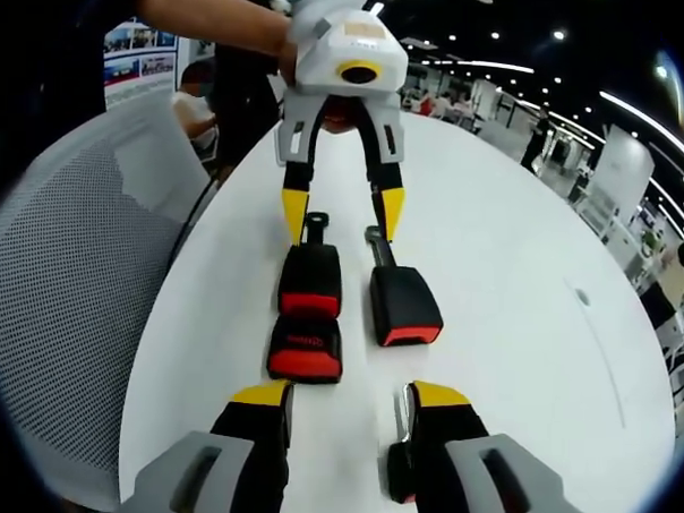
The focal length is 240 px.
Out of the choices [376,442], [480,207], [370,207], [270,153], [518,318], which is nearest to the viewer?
[376,442]

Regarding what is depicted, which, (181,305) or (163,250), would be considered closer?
(181,305)

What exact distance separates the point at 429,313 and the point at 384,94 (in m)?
0.179

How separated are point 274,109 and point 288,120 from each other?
0.952 metres

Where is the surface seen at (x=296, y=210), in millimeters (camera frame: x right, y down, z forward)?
(-37, -38, 189)

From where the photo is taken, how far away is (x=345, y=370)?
164mm

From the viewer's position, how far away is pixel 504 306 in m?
0.226

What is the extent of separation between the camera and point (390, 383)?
160mm

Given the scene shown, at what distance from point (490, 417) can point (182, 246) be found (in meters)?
0.358

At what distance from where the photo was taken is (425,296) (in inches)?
7.29

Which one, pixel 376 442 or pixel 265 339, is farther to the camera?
pixel 265 339

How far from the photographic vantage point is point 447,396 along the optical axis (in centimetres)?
7.8

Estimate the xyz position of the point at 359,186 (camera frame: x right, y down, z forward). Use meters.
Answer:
(0.029, -0.115, 0.380)

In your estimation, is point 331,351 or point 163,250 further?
point 163,250

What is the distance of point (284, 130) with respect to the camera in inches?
6.65

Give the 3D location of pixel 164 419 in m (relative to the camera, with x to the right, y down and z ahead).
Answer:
(-0.131, 0.117, 0.108)

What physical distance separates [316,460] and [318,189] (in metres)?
0.336

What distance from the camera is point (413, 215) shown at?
333 millimetres

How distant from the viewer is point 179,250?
242 millimetres

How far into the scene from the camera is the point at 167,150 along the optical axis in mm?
233

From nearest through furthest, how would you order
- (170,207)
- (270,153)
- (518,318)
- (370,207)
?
(518,318) < (170,207) < (370,207) < (270,153)

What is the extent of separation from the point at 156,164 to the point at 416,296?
12.95 inches

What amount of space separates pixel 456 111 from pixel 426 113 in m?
0.728
